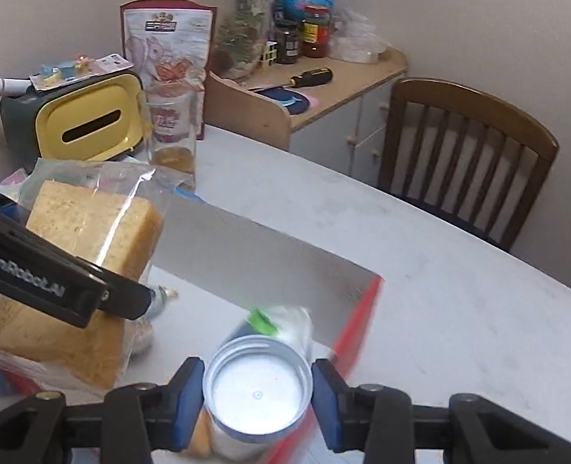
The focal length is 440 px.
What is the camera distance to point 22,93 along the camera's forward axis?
21.07 inches

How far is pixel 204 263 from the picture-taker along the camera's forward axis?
432 mm

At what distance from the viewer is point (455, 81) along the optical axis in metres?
1.068

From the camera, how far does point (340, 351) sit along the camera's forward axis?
0.276 metres

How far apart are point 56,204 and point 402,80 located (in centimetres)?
101.1

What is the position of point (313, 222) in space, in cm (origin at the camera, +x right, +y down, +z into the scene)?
(3.5, -1.3, 56.2)

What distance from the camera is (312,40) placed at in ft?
3.439

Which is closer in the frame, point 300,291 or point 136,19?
point 300,291

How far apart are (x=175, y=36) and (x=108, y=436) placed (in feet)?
2.201

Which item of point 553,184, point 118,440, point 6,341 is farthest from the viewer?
point 553,184

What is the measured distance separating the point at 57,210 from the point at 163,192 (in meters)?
0.063

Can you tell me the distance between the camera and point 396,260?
1.692 ft

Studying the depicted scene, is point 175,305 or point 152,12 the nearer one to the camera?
point 175,305

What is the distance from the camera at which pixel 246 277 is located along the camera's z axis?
16.16 inches

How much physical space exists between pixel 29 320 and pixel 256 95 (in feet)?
1.921

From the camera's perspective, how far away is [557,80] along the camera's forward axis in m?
0.903

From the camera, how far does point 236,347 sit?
0.501 feet

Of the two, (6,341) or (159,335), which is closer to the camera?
(6,341)

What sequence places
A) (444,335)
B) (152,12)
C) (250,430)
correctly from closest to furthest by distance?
1. (250,430)
2. (444,335)
3. (152,12)

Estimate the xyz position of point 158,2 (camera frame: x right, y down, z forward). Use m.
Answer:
(-0.197, -0.375, 0.617)

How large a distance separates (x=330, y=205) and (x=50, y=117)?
399 mm

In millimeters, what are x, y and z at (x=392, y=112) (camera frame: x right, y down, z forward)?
(285, -320, 1113)

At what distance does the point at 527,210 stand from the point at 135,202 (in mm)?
1057
